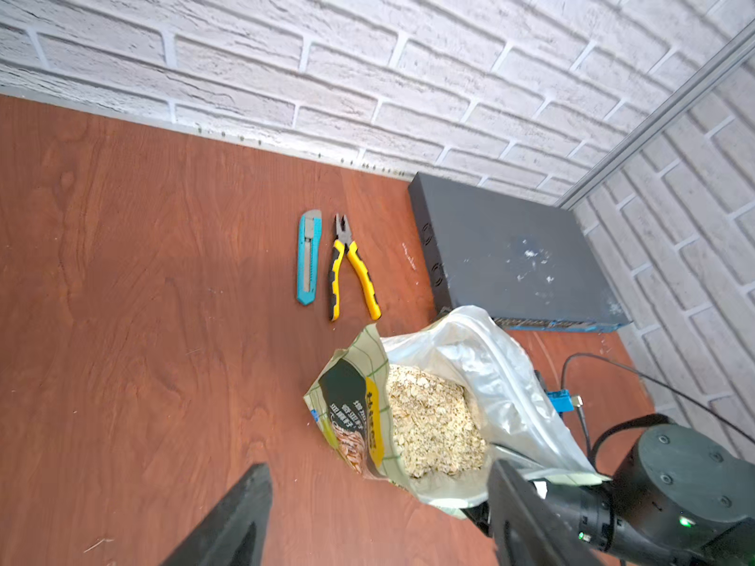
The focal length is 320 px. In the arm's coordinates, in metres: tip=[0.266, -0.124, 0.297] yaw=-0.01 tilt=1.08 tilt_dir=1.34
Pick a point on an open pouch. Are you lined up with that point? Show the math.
Open pouch: pixel (353, 417)
Spot straight below the gripper: (273, 496)
Offset right in the image ≈ 0.031 m
Offset up in the image ≈ 0.044 m
Image right, in the arm's axes = (cos(yaw), sin(yaw)) = (cos(-0.01), sin(-0.01)) = (1.000, -0.010)
Image up, in the arm's axes = (-sin(yaw), cos(yaw)) = (0.010, 1.000)
Move = offset right × image right + offset up × image up = 0.031 × (1.000, -0.010) + 0.044 × (0.010, 1.000) = (0.031, 0.044) m
Target = tip + move = (0.266, -0.124) + (0.031, 0.044) = (0.297, -0.080) m
Length of the move = √(0.031² + 0.044²) = 0.054 m
Lined up (within 0.02 m)? 0.054 ≥ 0.02, so no
